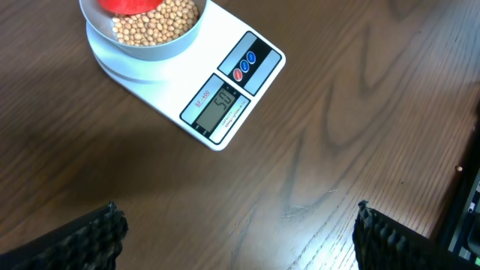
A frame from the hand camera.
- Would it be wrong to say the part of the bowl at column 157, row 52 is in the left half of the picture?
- no
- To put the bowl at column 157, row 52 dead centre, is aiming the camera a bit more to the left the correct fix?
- yes
